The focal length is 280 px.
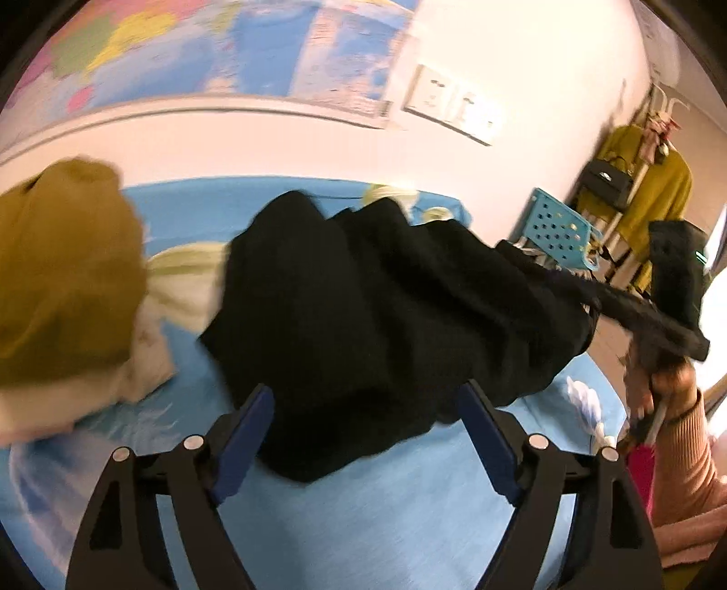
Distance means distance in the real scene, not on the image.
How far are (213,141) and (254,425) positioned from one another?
0.334 m

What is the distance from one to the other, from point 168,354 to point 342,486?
0.137 meters

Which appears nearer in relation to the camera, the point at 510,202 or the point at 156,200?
the point at 156,200

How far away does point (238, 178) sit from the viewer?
304 mm

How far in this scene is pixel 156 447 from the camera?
10.8cm

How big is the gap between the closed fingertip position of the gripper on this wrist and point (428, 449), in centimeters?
8.8

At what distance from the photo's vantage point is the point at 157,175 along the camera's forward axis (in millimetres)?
242

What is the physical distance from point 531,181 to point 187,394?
0.894 m

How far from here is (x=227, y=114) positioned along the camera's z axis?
0.792 feet

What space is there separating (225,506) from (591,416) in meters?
0.370

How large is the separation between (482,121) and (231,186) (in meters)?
0.472

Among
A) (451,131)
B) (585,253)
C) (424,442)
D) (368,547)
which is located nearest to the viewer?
(368,547)

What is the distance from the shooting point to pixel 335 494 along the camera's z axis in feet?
0.446

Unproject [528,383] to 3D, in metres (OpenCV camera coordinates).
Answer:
(0.139, 0.059, 0.203)

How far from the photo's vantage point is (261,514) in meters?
0.105

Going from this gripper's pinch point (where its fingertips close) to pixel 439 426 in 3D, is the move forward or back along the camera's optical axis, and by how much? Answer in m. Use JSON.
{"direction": "forward", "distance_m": 0.062}

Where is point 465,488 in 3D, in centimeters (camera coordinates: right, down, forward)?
(7.2, 12.2, 15.9)

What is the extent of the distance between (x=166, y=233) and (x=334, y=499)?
333mm

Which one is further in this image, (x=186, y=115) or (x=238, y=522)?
(x=186, y=115)

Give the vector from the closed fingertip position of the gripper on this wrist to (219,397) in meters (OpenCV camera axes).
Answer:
(-0.086, 0.015, 0.016)

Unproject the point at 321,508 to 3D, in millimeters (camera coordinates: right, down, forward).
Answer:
(-23, 108, 126)

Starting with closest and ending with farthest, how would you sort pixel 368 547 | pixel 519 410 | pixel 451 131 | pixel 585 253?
pixel 368 547 → pixel 519 410 → pixel 451 131 → pixel 585 253

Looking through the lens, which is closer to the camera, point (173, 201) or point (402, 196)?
point (173, 201)

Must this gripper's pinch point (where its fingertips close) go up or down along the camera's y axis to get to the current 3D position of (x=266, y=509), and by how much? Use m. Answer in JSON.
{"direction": "down", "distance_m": 0.063}

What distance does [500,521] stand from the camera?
5.56 inches

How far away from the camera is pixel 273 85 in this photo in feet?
0.790

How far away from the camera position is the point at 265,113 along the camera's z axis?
26.5 cm
